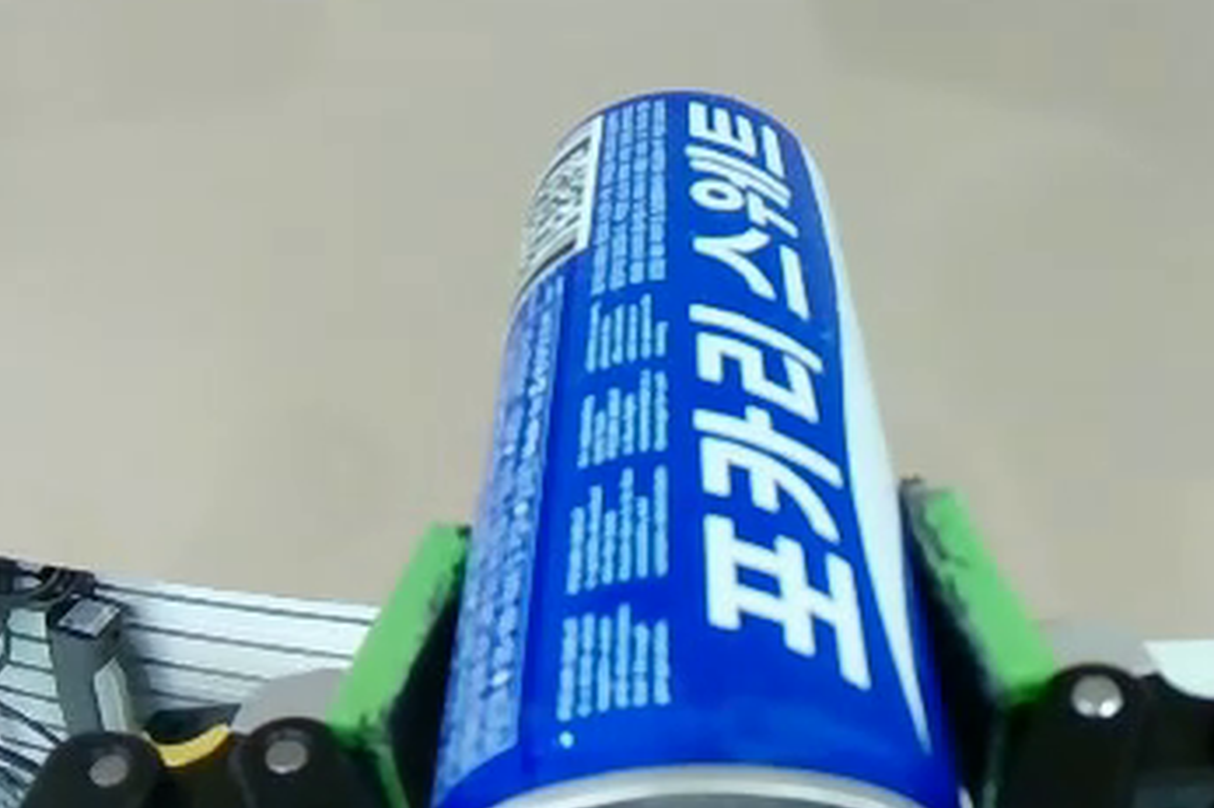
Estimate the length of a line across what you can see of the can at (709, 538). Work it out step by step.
Physical span ≈ 4.4 cm
Edge pixels: (474, 538), (904, 538)
Span in pixels = 904 − 474 = 430 px
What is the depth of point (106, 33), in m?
0.404
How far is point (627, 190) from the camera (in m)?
0.169
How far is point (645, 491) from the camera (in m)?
0.119
